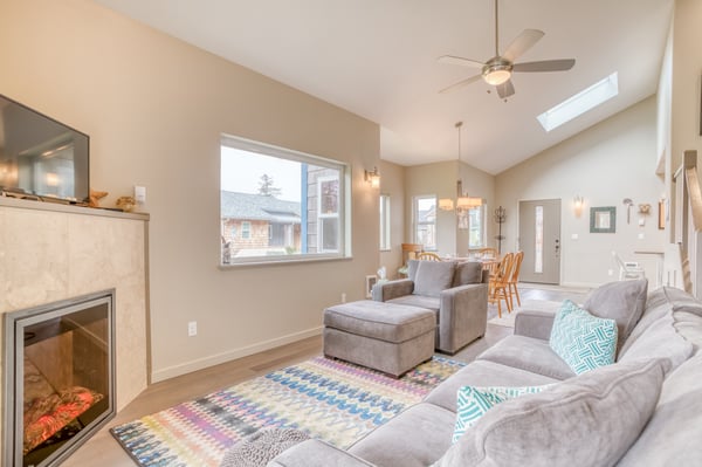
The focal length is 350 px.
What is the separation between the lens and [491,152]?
7551mm

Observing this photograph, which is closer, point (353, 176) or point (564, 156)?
point (353, 176)

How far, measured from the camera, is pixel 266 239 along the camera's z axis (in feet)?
12.5

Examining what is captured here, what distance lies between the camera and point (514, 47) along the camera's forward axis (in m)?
2.75

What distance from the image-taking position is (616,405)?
65 cm

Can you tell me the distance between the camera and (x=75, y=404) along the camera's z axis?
2.03m

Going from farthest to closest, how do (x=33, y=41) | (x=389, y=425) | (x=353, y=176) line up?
1. (x=353, y=176)
2. (x=33, y=41)
3. (x=389, y=425)

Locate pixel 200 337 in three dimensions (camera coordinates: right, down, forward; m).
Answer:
(-1.34, 0.93, 3.10)

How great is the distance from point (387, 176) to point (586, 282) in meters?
5.10

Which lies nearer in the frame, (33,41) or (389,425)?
(389,425)

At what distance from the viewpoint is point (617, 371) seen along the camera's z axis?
75cm

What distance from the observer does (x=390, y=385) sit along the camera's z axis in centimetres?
269

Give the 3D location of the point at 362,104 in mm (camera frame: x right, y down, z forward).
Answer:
(144, -1667, 4496)

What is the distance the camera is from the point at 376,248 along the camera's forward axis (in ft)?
16.9

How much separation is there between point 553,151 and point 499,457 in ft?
30.4

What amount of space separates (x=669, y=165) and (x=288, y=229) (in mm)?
5161

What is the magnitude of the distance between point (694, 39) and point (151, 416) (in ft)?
22.2

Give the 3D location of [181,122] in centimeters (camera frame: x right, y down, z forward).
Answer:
(-146, -96, 299)

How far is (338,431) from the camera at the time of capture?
2082 mm

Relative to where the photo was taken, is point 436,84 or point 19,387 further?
point 436,84

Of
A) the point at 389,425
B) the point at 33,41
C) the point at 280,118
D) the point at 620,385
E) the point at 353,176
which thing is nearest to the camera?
the point at 620,385

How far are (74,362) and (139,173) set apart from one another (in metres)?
1.41

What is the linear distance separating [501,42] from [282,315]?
390 centimetres
